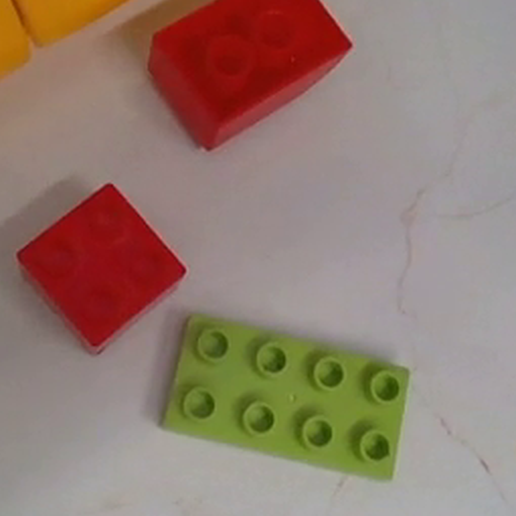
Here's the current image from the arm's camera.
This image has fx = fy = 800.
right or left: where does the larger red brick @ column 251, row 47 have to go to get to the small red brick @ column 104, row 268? left
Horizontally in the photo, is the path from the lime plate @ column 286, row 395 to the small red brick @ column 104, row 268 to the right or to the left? left
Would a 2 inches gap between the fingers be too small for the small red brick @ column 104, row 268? nope
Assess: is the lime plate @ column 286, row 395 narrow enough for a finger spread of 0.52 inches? nope
